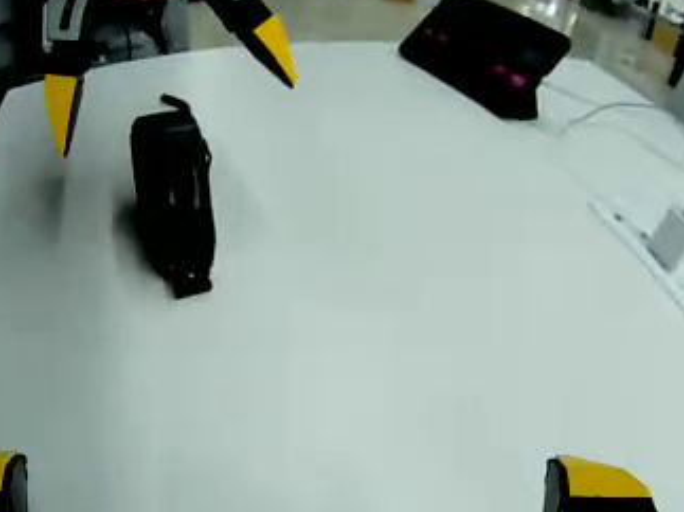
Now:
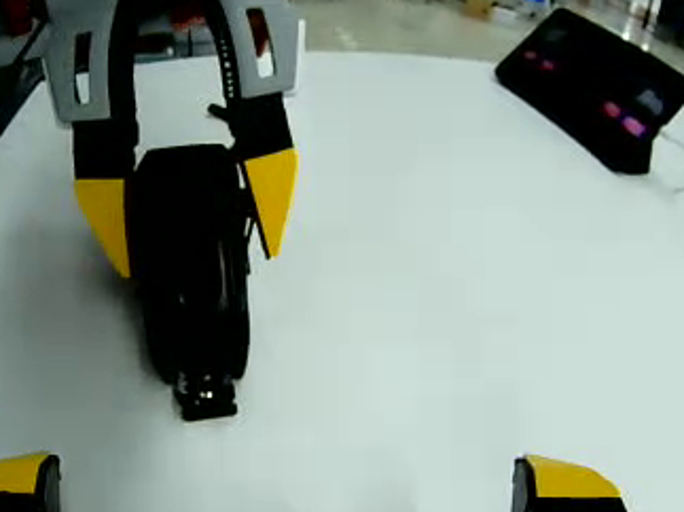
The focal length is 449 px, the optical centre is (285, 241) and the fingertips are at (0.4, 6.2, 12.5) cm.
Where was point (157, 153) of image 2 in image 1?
[143, 118]
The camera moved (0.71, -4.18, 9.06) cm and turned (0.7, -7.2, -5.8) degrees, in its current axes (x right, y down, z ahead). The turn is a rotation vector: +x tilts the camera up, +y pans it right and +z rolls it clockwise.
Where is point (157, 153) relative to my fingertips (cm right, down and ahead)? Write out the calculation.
Match in image 1: (143, 118)
Lens distortion: too large to triangulate
Estimated depth ≈ 17.8 cm
Right of the camera ≈ -5.3 cm
Down from the camera ≈ -3.6 cm
From the fingertips = (right, down, depth) - fingertips = (-5.3, -3.6, 17.8) - (0.4, 6.2, 12.5) = (-5.7, -9.8, 5.3) cm
If I closed now, would that point be between the fingertips? no
